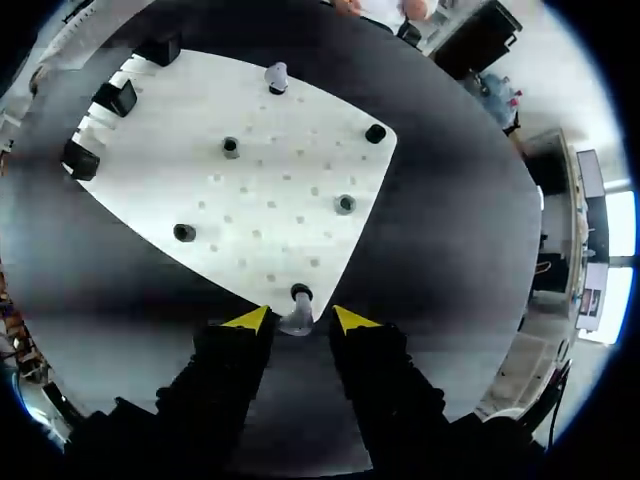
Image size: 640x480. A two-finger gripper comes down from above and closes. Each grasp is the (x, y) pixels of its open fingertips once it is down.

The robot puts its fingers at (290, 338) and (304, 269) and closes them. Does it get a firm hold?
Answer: Yes

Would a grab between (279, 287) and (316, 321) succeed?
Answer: Yes

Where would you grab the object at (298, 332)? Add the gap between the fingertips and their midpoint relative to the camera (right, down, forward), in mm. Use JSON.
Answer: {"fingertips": [[271, 286], [321, 319]], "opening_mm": 37, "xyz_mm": [-7, 42, 121]}

